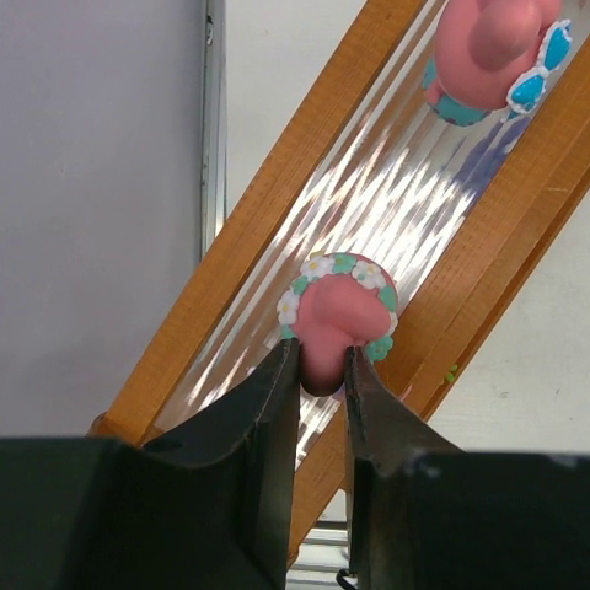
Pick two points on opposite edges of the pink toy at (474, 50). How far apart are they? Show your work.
Actual size ≈ 3.3 cm
Edge pixels: (436, 46), (536, 58)
Size in pixels = √((536 - 436)² + (58 - 46)²) = 101 px
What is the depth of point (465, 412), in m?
0.494
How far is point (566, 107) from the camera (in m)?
0.196
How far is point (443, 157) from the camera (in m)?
0.210
